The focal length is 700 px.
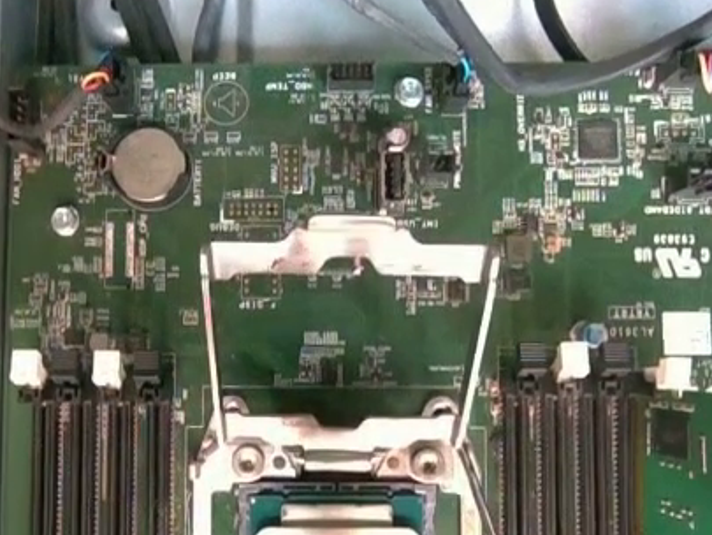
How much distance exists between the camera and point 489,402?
0.19 meters

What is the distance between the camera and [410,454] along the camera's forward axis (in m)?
0.18

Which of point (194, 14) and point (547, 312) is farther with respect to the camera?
point (194, 14)

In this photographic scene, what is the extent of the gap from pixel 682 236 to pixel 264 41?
131 mm

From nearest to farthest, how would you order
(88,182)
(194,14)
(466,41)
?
(466,41)
(88,182)
(194,14)

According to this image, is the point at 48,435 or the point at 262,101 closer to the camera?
the point at 48,435

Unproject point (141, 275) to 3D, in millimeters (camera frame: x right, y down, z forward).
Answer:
(-58, 2, 185)

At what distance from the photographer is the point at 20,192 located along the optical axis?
18.6 cm

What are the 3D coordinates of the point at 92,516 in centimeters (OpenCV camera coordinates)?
(-6.9, 6.5, 17.4)

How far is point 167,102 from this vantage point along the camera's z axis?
19.2 centimetres

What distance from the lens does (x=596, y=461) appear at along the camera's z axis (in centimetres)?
18.5

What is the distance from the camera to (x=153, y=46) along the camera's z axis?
20.5 centimetres

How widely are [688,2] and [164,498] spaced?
20.8 cm

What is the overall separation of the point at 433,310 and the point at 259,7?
0.346 feet

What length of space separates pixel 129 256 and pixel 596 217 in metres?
0.13

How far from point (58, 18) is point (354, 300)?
123 millimetres

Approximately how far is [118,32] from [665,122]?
0.16 m

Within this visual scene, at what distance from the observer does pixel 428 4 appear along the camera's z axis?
6.16 inches

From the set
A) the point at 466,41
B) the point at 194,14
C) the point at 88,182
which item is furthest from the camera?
the point at 194,14

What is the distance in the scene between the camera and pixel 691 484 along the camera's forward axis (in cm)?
16.5

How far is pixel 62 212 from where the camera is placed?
18.4 centimetres

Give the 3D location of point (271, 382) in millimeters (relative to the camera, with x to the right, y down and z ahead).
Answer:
(-23, 31, 184)

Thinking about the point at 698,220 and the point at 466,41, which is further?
the point at 698,220
